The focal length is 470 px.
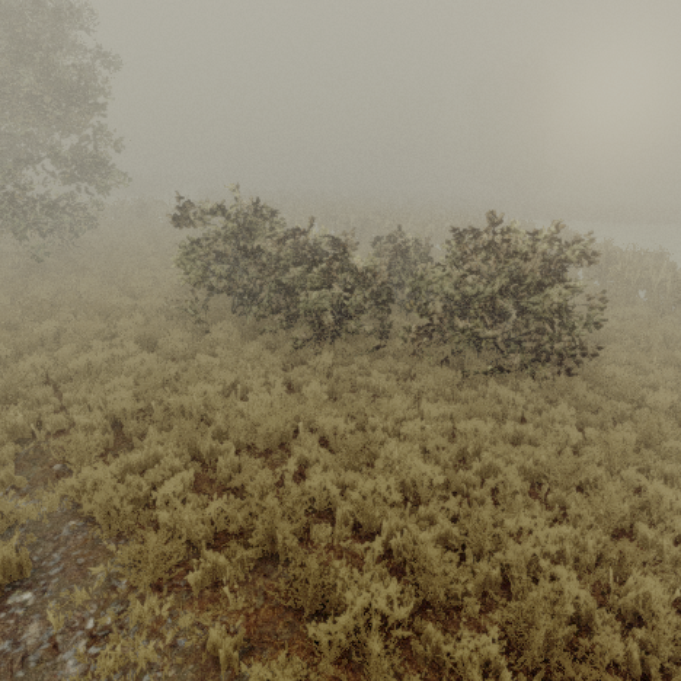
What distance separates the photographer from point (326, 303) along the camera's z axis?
34.9 feet

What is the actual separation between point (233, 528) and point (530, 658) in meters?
3.35

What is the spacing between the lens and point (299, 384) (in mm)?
9797

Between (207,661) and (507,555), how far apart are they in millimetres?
3250

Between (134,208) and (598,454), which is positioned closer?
(598,454)

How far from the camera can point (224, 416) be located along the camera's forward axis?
8268mm

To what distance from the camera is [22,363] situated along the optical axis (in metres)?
9.76

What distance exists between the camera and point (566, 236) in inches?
875

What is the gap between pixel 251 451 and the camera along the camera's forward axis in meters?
7.89

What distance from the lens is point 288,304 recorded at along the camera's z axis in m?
13.8

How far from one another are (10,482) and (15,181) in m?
11.8

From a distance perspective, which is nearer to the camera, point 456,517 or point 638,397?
point 456,517

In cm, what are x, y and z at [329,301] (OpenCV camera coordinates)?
(-21, -94, 1075)

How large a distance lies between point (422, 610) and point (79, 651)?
334cm

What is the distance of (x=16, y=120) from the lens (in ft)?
50.0

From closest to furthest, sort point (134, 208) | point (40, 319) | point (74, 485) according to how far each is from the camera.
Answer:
point (74, 485) < point (40, 319) < point (134, 208)

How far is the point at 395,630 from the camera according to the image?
4704mm

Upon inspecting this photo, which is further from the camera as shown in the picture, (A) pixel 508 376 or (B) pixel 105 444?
(A) pixel 508 376

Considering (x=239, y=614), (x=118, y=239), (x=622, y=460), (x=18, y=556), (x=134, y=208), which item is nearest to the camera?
(x=239, y=614)

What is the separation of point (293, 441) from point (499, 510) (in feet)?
11.1

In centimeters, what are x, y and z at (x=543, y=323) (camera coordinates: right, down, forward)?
(432, -38, 954)

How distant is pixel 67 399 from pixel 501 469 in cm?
780
